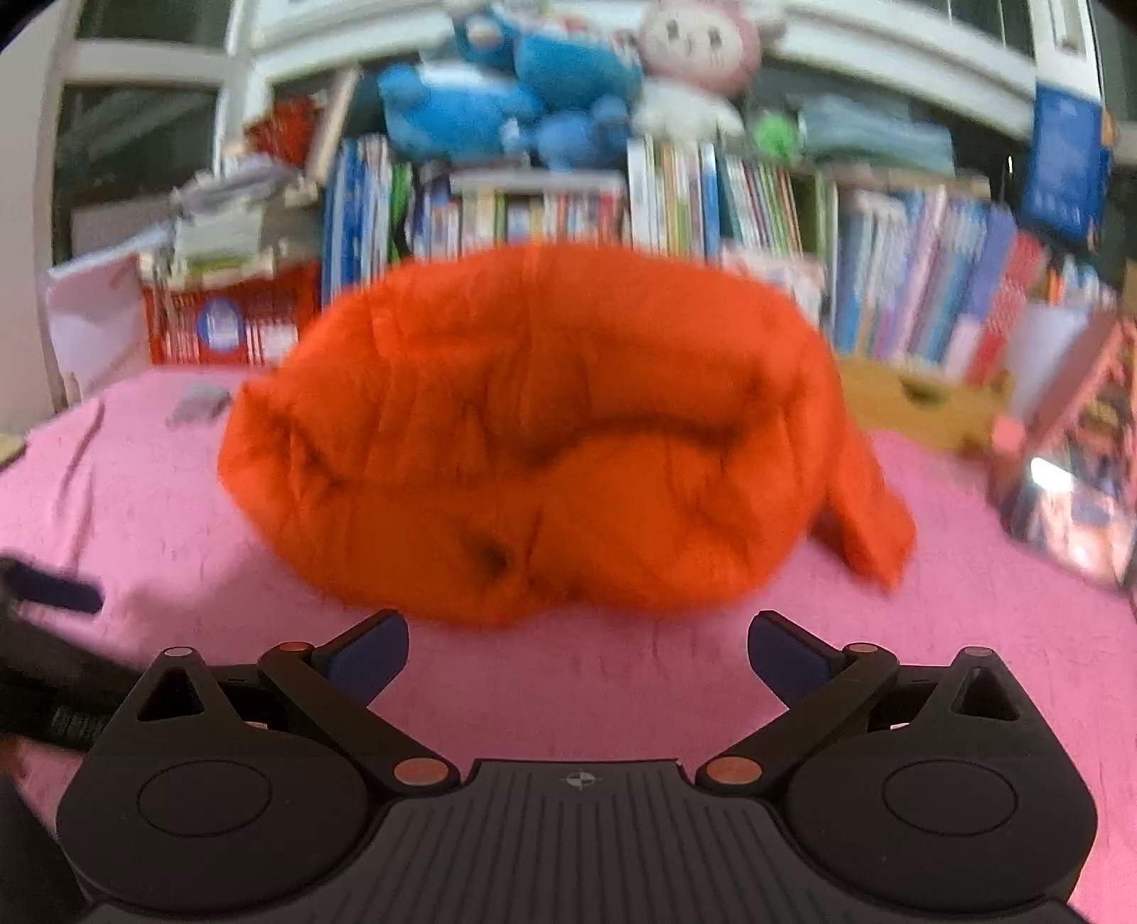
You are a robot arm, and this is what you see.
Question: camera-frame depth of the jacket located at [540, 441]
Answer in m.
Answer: 0.295 m

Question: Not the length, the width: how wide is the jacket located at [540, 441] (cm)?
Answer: 18.8 cm

